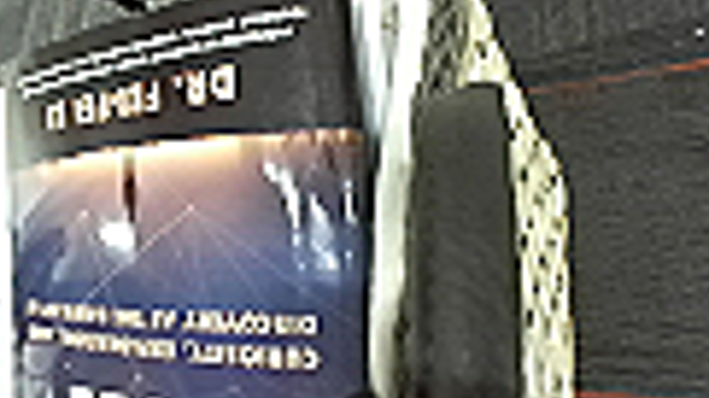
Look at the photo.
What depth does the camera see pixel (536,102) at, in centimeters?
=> about 61 centimeters
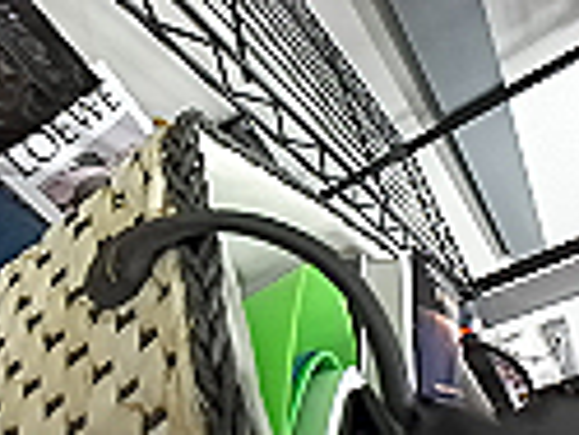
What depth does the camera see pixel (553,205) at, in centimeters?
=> about 122 centimeters
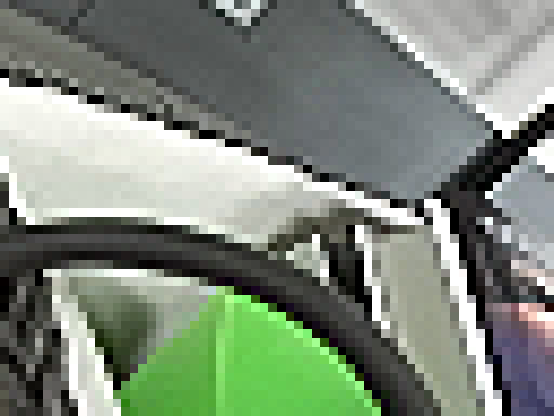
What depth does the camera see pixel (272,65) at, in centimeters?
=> about 57 centimeters
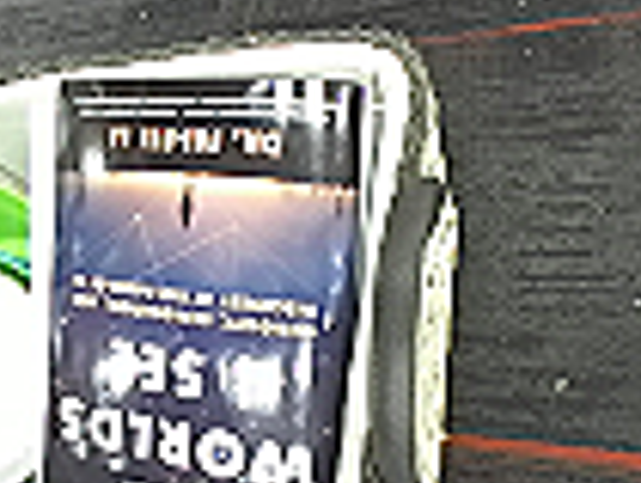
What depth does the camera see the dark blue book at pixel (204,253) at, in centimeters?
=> about 24 centimeters
